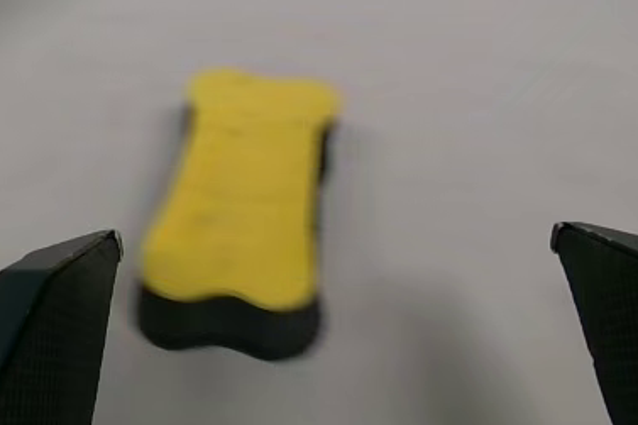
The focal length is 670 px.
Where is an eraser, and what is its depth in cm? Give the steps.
Pixel: (239, 209)
Endpoints: (160, 207), (318, 221)
Size in pixels = √((318 - 160)² + (221 - 207)²) = 159 px
Physical size ≈ 3.1 cm
Distance from the camera = focal length · physical size / size in pixels = 670 · 3.1 / 159 = 13.1 cm
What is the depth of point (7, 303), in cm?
7.2
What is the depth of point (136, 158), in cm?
16.2
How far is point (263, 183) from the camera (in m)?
0.14
